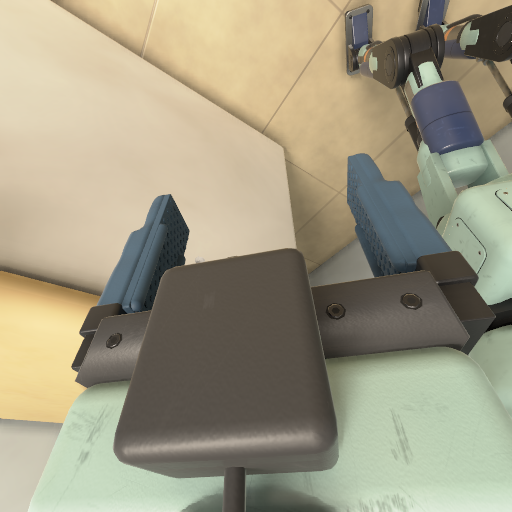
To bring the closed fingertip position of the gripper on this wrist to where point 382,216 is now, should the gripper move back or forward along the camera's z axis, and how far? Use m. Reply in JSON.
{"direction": "back", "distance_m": 0.052}

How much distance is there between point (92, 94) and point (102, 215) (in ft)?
1.145

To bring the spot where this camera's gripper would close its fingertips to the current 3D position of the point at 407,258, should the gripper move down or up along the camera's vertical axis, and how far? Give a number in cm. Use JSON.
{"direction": "down", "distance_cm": 3.4}

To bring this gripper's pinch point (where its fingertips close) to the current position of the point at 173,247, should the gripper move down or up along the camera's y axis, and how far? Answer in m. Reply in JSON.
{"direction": "down", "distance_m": 0.029}

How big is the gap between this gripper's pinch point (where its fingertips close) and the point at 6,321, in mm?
341

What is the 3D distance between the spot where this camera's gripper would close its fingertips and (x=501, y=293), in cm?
24.4

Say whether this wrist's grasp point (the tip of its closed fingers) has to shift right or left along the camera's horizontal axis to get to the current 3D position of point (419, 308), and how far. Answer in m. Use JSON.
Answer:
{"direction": "right", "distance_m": 0.036}

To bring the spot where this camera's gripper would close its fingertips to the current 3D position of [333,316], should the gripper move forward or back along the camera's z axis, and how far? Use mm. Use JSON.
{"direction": "back", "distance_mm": 88}

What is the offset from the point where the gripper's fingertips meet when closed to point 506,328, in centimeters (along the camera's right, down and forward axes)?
(22.2, 9.8, 9.1)

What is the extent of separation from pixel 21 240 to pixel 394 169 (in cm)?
124.8

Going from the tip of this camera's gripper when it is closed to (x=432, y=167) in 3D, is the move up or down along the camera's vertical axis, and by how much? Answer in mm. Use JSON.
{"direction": "up", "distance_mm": 104}

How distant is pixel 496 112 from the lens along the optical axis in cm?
98.4

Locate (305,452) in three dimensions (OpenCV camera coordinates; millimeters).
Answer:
(6, 25, 34)

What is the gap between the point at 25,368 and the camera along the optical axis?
430 mm

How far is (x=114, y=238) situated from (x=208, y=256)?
16.7 centimetres

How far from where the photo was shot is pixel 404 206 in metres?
0.103

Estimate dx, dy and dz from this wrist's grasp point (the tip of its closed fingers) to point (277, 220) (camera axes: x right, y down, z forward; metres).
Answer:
(0.056, -0.063, 0.591)

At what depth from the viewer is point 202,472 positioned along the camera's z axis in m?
0.044

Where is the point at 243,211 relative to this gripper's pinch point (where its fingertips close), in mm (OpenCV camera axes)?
(-34, -78, 529)

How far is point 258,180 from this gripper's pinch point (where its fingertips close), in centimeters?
68.1
